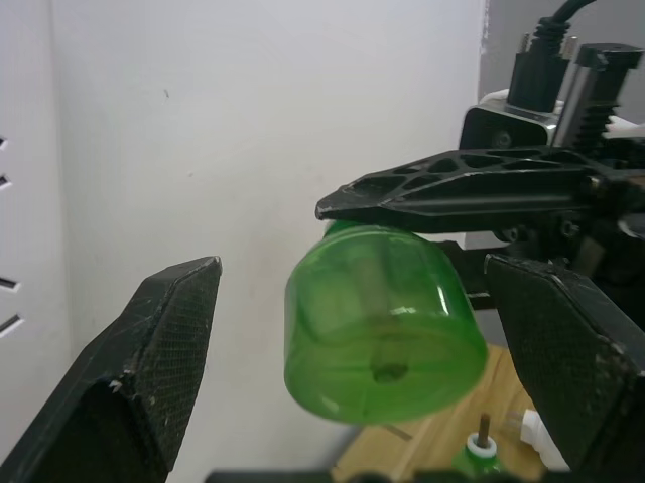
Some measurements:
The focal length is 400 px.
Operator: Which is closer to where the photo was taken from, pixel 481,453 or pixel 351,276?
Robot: pixel 351,276
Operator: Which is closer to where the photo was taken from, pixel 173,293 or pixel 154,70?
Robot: pixel 173,293
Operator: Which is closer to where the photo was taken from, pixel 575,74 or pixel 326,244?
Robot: pixel 326,244
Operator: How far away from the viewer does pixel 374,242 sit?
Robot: 0.099 m
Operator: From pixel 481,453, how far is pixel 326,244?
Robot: 0.326 m
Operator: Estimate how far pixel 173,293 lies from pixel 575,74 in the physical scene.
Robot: 0.137 m
